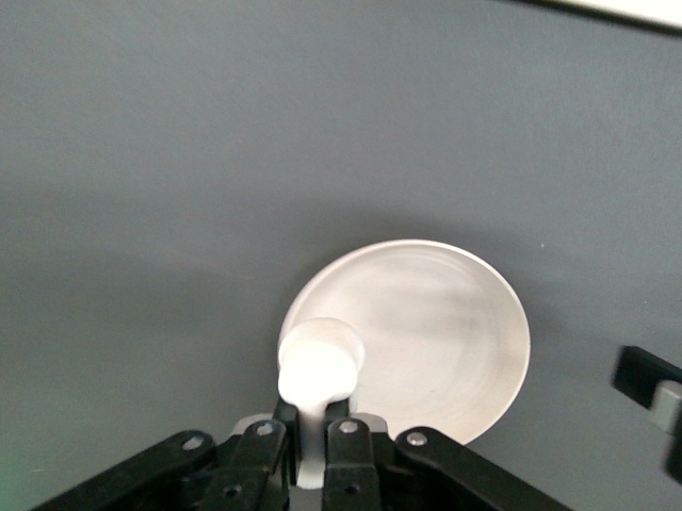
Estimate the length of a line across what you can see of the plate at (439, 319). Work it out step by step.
Actual size ≈ 18.3 cm
Edge pixels: (337, 259), (505, 411)
Apparent size = √((505 − 337)² + (411 − 259)²) = 227 px
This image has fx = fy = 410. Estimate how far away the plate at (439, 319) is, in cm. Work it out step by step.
Depth = focal length × actual size / apparent size = 410 × 18.3 / 227 = 33.1 cm
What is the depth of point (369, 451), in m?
0.109
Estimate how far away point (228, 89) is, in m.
0.289
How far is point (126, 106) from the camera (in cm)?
29.2
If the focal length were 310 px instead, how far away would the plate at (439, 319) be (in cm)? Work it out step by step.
Depth = focal length × actual size / apparent size = 310 × 18.3 / 227 = 25.0 cm
